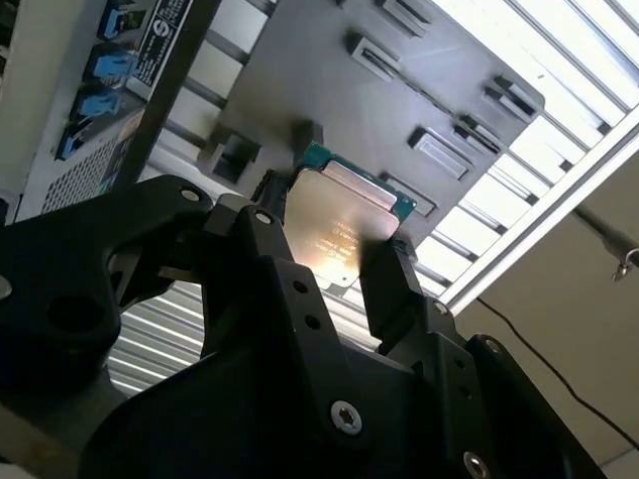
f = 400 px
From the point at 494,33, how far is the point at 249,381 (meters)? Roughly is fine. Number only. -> 0.33
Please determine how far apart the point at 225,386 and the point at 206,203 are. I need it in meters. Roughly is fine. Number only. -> 0.06
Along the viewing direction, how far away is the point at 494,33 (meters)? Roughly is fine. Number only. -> 0.30
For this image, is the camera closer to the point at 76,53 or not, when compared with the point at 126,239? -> Nope.
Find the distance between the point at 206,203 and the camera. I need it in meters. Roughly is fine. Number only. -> 0.11
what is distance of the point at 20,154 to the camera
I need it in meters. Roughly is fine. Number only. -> 0.16
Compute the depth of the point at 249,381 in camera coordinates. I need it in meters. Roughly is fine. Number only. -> 0.07
